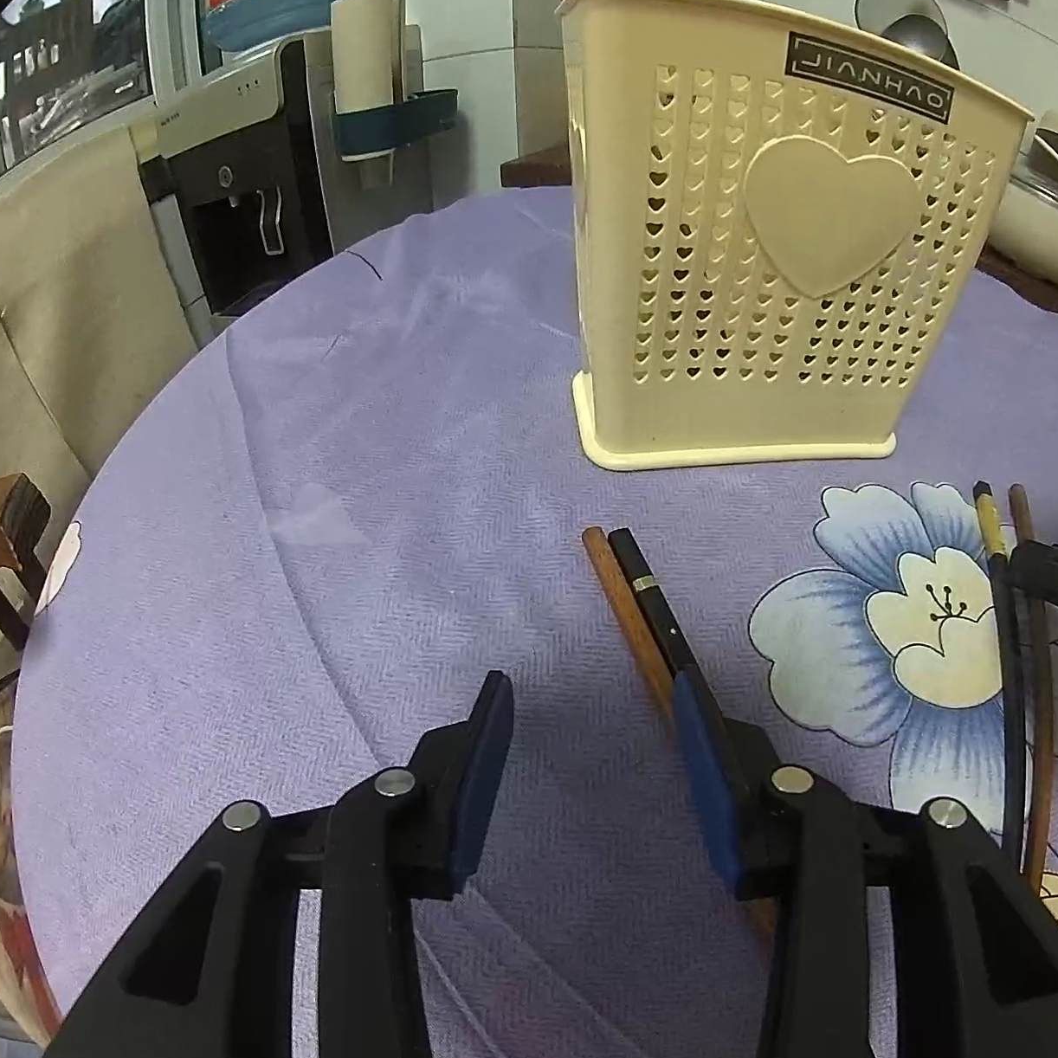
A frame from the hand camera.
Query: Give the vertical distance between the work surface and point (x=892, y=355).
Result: Its height is 0.05 metres.
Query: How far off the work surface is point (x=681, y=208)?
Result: It's 0.09 metres up.
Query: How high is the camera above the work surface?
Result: The camera is at 0.13 metres.
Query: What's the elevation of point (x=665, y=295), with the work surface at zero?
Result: Its height is 0.06 metres.
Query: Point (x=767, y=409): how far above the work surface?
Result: Its height is 0.02 metres.
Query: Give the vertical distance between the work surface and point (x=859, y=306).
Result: It's 0.06 metres up.
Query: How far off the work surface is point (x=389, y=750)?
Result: It's 0.00 metres up.
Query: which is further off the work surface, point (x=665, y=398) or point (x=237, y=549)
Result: Point (x=665, y=398) is higher.
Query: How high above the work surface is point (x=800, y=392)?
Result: Its height is 0.03 metres.
